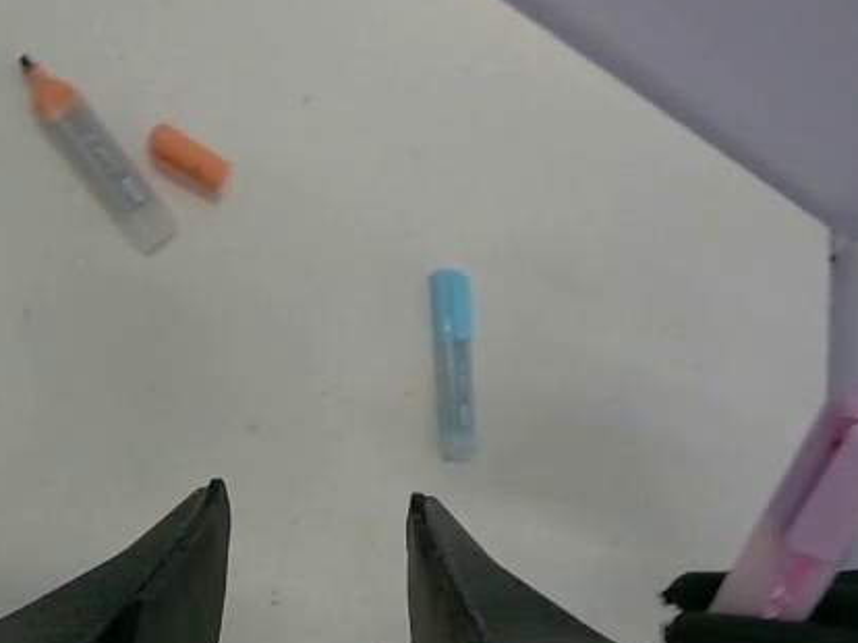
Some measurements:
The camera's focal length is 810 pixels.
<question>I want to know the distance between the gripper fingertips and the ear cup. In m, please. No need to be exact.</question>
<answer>This photo doesn't show any ear cup.</answer>
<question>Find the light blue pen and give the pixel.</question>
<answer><452, 361></answer>
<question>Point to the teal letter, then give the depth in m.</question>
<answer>I don't see the teal letter anywhere in the frame.</answer>
